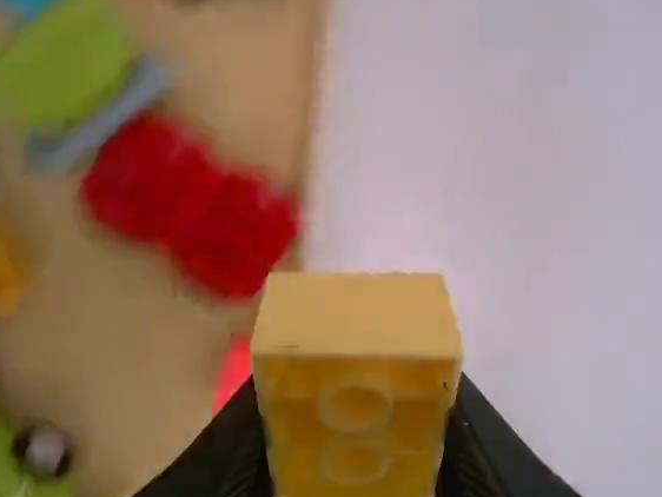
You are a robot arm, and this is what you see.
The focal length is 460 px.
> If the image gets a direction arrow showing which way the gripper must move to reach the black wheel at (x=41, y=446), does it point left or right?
Left
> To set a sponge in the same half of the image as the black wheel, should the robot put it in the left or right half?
Left
